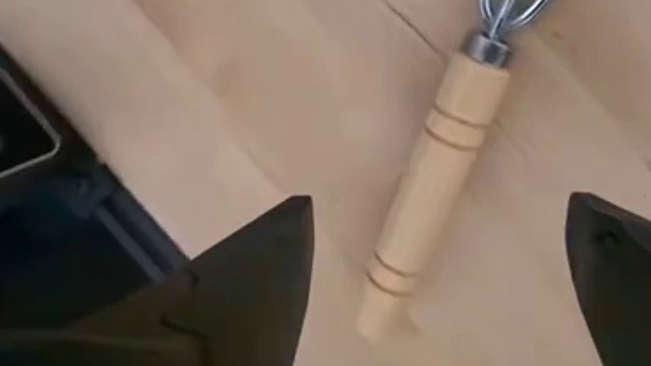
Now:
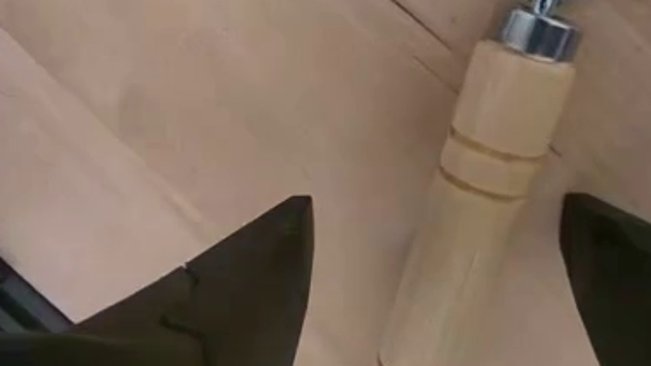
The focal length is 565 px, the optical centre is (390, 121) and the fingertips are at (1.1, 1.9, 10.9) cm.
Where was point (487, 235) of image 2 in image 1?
[453, 171]
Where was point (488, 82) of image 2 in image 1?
[459, 77]
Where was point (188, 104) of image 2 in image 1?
[264, 76]
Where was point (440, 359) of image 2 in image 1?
[416, 251]
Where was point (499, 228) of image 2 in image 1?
[462, 167]
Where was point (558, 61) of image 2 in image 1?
[501, 68]
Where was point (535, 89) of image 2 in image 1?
[486, 84]
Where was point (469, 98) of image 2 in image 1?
[447, 86]
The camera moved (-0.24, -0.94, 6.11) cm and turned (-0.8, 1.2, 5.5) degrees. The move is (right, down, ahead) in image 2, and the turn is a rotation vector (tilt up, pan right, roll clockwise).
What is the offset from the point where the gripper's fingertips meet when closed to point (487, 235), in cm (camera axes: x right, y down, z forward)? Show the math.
In image 1: (453, 171)
Lens distortion: small
With the camera's turn undone = (453, 171) rotated by (0.8, -1.2, -5.5) degrees = (445, 157)
Parallax in y = 157 - 235 = -78 px
Pixels from centre = 157 - 121 = 36 px
Depth = (focal length · move down - pixels from centre · move ahead) / parallax = (565 · (-0.94) - 36 · 6.11) / (-78) = (-531.1 - 219.96) / (-78) = -751.06 / (-78) = 9.6 cm
Right of the camera = (x - centre x) · depth / focal length = (487 - 390) · 9.6 / 565 = 1.6 cm
Down from the camera = (y - centre y) · depth / focal length = (235 - 121) · 9.6 / 565 = 1.9 cm
Offset = (right, down, depth) - fingertips = (1.6, 1.9, 9.6) - (1.1, 1.9, 10.9) = (0.5, 0.0, -1.3) cm
Would closing now pinch that exact spot? yes
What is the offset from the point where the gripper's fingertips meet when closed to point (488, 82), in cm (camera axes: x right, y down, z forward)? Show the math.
In image 1: (459, 77)
Lens distortion: small
With the camera's turn undone = (459, 77) rotated by (0.8, -1.2, -5.5) degrees = (442, 63)
Parallax in x = 442 - 488 = -46 px
Pixels from centre = 442 - 390 = 52 px
Depth = (focal length · move right - pixels from centre · move ahead) / parallax = (565 · (-0.24) - 52 · 6.11) / (-46) = (-135.6 - 317.72) / (-46) = -453.32 / (-46) = 9.9 cm
Right of the camera = (x - centre x) · depth / focal length = (488 - 390) · 9.9 / 565 = 1.7 cm
Down from the camera = (y - centre y) · depth / focal length = (82 - 121) · 9.9 / 565 = -0.7 cm
Offset = (right, down, depth) - fingertips = (1.7, -0.7, 9.9) - (1.1, 1.9, 10.9) = (0.6, -2.6, -1.0) cm
Would closing now pinch that exact spot? no
